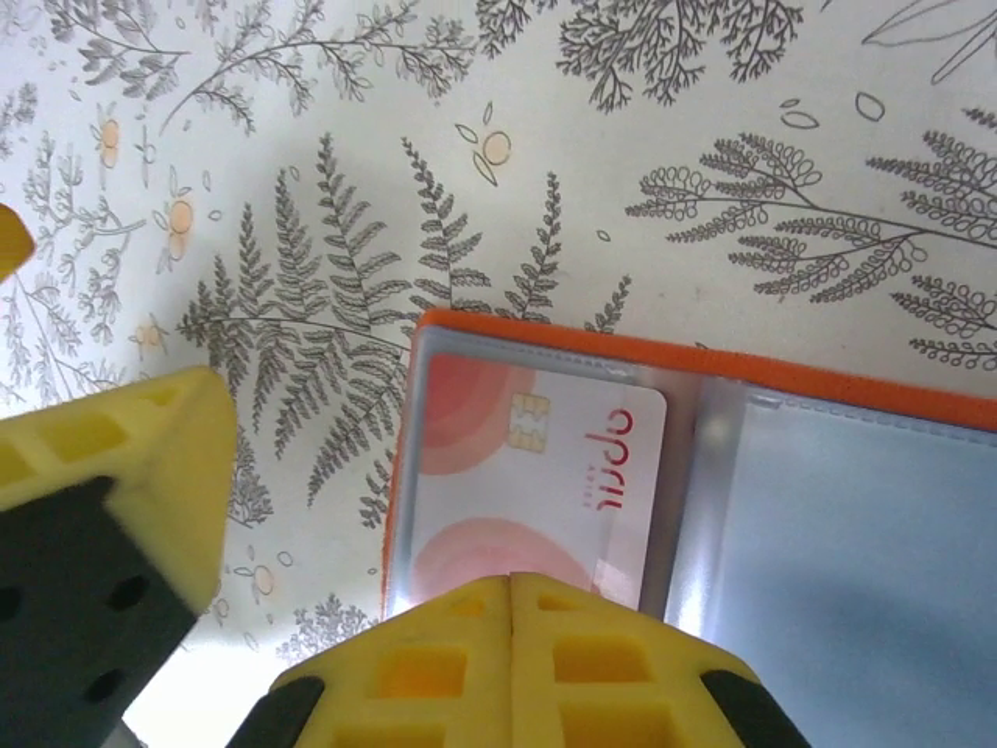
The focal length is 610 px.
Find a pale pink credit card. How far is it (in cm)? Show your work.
Pixel: (538, 460)
Edges: (417, 478), (653, 496)
Size in the image = sqrt((653 - 417)^2 + (496 - 478)^2) = 237 px
Physical size ≈ 5.2 cm
Distance = focal length * physical size / size in the image = 610 * 5.2 / 237 = 13.4 cm
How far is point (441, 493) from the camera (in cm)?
13.6
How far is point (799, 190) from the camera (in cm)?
10.4
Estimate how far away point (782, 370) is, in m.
0.11
